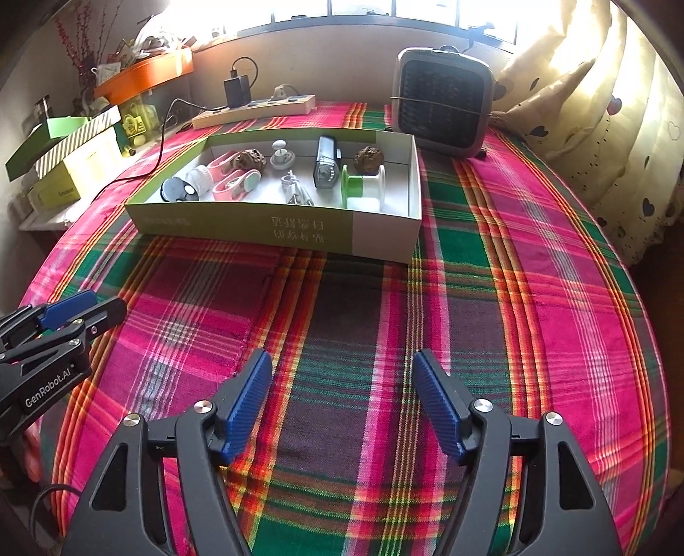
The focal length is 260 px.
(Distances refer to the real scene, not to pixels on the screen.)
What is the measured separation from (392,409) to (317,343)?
4.9 centimetres

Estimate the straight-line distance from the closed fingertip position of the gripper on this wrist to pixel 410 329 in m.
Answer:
0.039

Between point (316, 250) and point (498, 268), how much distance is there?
12.6 centimetres

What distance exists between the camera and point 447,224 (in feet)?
0.616

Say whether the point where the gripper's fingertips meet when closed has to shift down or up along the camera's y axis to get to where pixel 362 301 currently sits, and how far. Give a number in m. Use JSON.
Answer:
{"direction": "up", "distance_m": 0.028}

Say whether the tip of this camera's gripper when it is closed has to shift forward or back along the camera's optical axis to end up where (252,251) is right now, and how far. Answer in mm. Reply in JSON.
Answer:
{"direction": "forward", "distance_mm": 42}

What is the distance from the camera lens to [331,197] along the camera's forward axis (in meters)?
0.206

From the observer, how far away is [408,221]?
13.5cm

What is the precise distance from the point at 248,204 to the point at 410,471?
0.536ft

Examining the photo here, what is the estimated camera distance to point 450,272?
0.516 feet

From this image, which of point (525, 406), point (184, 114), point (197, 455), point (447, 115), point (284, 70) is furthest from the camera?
point (184, 114)

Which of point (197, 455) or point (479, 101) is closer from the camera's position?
point (197, 455)

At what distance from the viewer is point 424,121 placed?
0.246m

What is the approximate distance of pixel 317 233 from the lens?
0.154 metres

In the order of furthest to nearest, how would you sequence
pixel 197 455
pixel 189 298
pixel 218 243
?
pixel 218 243 > pixel 189 298 > pixel 197 455

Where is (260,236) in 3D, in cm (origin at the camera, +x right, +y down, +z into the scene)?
(-5.2, -3.3, 16.6)

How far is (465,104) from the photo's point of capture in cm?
21.1

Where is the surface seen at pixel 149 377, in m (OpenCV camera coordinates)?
(-0.108, 0.051, 0.114)

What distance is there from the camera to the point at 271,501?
8.2 cm

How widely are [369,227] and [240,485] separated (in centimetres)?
14.6

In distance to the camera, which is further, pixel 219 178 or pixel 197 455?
pixel 219 178

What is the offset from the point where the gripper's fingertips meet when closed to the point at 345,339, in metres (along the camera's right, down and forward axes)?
(0.002, -0.010, 0.002)

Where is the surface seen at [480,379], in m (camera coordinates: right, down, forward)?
(0.071, 0.047, 0.114)

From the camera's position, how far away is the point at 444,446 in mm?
70

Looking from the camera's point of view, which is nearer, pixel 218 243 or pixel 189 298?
pixel 189 298

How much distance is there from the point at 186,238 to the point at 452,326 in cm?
20.1

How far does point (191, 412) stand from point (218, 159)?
0.259m
